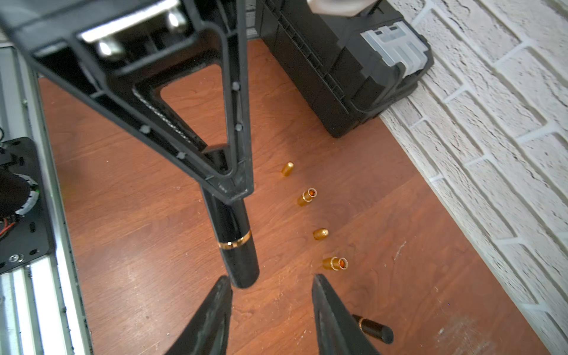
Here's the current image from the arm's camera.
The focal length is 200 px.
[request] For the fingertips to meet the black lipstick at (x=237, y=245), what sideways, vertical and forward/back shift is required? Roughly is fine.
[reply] left: 0.02 m, up: 0.00 m, forward: 0.02 m
